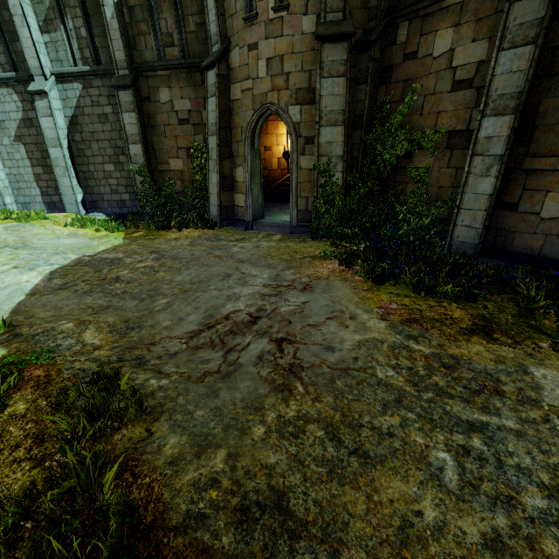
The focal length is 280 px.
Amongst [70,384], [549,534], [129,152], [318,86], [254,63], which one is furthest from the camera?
[129,152]

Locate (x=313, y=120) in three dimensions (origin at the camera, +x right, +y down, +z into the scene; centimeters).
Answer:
(102, -482, 850)

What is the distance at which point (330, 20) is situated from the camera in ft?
24.2

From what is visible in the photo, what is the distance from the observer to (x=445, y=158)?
7160 millimetres

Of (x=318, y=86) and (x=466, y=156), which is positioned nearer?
(x=466, y=156)

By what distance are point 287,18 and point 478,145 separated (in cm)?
621

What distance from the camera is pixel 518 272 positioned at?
18.8 ft

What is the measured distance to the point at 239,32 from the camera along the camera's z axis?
8625 mm

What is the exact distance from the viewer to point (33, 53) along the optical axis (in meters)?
10.9

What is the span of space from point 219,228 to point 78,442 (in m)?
9.00

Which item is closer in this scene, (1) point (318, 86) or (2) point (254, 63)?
(1) point (318, 86)

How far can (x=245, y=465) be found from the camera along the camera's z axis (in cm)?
226

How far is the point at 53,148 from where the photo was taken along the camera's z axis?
11914 mm

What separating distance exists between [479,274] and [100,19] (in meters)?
15.3

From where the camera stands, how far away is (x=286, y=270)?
656 centimetres

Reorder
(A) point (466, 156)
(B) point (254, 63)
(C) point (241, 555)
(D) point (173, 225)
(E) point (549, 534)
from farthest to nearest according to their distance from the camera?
1. (D) point (173, 225)
2. (B) point (254, 63)
3. (A) point (466, 156)
4. (E) point (549, 534)
5. (C) point (241, 555)

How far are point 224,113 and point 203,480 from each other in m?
10.6

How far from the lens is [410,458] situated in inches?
99.0

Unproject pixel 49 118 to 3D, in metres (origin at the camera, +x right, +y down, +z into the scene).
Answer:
(-9.46, -6.63, 11.49)

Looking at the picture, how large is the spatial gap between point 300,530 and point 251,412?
42.4 inches

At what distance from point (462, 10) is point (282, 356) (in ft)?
28.2

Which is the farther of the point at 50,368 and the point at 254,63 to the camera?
the point at 254,63

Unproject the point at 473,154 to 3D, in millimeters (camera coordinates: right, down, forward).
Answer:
(4362, -2813, 6273)
